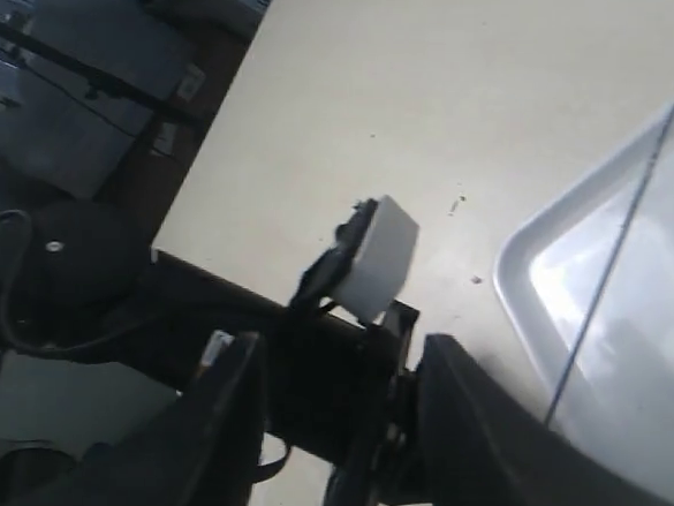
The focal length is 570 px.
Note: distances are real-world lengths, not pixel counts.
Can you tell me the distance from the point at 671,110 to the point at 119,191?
1786 millimetres

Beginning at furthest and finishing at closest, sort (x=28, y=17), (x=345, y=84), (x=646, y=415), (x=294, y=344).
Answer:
1. (x=28, y=17)
2. (x=345, y=84)
3. (x=646, y=415)
4. (x=294, y=344)

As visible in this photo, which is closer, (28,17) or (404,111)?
(404,111)

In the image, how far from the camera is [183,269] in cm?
25.5

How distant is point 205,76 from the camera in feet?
6.12

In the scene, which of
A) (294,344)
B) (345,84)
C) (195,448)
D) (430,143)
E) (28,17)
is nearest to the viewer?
(195,448)

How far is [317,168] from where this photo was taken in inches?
22.23

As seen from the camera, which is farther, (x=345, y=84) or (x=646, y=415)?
(x=345, y=84)

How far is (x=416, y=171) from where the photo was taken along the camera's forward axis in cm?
44.4

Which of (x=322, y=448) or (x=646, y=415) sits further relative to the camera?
(x=646, y=415)

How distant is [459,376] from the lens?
3.84 inches

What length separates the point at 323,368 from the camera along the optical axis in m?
0.24

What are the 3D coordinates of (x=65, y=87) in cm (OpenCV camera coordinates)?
(-77.0, -47.1, 161.5)

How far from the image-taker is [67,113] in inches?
67.80

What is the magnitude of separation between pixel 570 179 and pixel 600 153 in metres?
0.02

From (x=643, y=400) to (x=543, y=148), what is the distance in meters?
0.16

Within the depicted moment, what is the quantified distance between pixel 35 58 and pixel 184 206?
1.05m

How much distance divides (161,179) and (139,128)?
6.82 inches

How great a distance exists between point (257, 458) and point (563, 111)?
0.31 metres

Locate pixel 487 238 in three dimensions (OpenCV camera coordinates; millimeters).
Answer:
(97, -10, 365)

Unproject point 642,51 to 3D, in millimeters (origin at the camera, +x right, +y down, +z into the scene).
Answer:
(175, -116, 321)

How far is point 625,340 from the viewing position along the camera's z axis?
0.28 meters

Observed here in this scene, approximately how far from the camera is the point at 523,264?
33.3 centimetres
